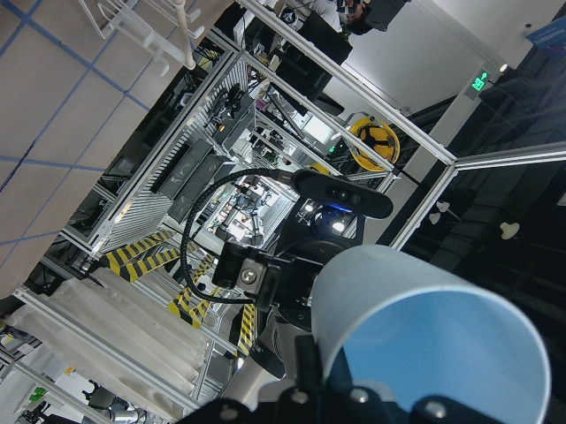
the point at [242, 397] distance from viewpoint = 54 centimeters
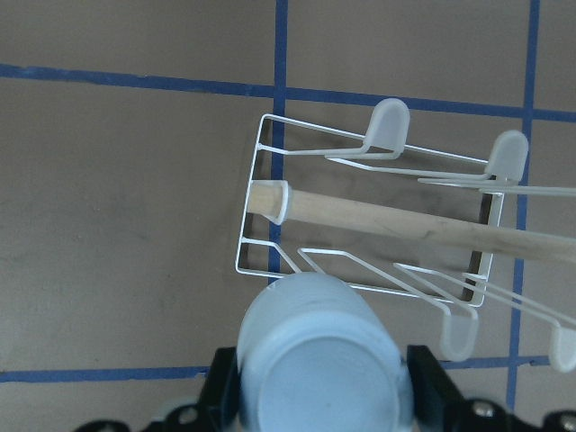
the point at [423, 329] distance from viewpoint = 39 centimeters
